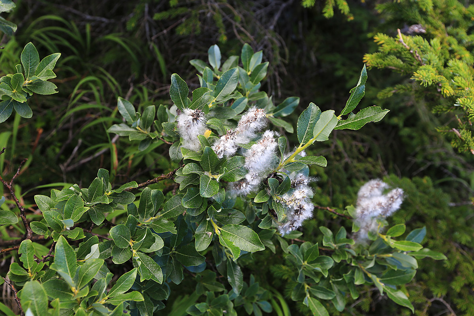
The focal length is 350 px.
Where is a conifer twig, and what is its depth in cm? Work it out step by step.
Location: (409, 49)
Opposite edges: (396, 29), (424, 64)
Size in the image = √((424 − 396)² + (64 − 29)²) = 45 px
Real size ≈ 4.9 cm
Distance = focal length × real size / size in the image = 350 × 4.9 / 45 = 38.1 cm
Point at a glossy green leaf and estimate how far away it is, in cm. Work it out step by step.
Location: (242, 237)
Opposite edges: (222, 227), (264, 248)
Size in the image = √((264 − 222)² + (248 − 227)²) = 47 px
Real size ≈ 3.4 cm
Distance = focal length × real size / size in the image = 350 × 3.4 / 47 = 25.3 cm
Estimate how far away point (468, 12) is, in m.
0.471
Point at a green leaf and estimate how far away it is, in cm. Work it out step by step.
Location: (362, 118)
Opposite edges: (334, 128), (389, 110)
Size in the image = √((389 − 334)² + (128 − 110)²) = 58 px
Real size ≈ 4.1 cm
Distance = focal length × real size / size in the image = 350 × 4.1 / 58 = 24.7 cm
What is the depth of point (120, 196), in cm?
28.9
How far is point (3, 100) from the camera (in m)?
0.288
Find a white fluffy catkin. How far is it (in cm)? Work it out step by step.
Location: (256, 164)
Opposite edges: (239, 194), (274, 132)
Size in the image = √((274 − 239)² + (194 − 132)²) = 71 px
Real size ≈ 5.4 cm
Distance = focal length × real size / size in the image = 350 × 5.4 / 71 = 26.6 cm
